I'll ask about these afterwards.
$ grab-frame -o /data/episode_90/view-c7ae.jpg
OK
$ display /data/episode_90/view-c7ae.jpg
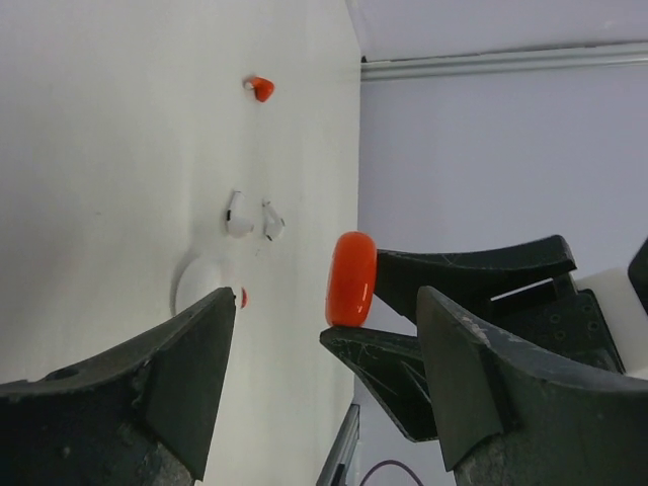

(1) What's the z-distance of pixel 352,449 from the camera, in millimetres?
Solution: Its depth is about 769 mm.
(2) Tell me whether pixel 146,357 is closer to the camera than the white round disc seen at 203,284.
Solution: Yes
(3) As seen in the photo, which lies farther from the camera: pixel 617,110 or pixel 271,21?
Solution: That would be pixel 617,110.
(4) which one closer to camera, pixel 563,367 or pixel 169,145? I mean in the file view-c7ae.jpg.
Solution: I'd say pixel 563,367.
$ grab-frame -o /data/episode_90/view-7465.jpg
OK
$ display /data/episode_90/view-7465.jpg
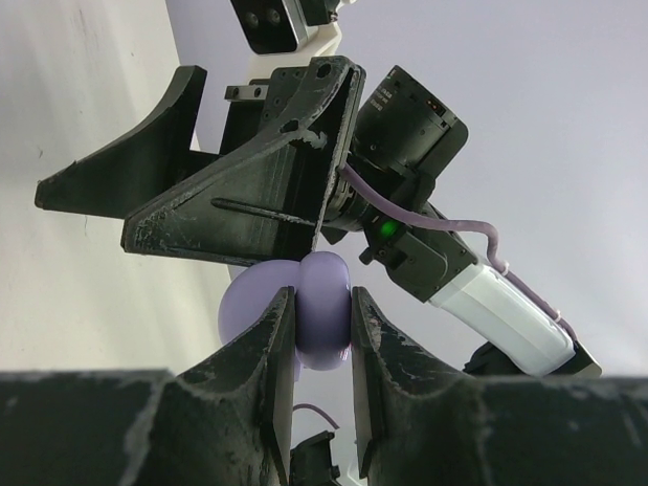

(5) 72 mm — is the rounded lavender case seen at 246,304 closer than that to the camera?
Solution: No
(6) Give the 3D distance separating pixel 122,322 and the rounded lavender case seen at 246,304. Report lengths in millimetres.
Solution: I get 231 mm.
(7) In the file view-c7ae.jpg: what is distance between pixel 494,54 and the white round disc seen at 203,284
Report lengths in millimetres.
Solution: Looks like 797 mm.
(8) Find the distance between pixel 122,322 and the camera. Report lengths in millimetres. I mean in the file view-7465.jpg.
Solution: Estimated at 329 mm.
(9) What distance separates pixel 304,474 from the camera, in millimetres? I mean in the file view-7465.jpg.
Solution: 495 mm, roughly.
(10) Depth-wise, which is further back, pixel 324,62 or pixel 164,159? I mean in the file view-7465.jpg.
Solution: My answer is pixel 164,159.
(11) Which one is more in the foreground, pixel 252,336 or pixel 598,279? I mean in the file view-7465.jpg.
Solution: Pixel 252,336 is nearer.
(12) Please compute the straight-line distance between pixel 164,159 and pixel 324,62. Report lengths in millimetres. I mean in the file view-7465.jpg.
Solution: It's about 115 mm.
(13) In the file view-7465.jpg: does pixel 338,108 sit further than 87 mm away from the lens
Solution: Yes
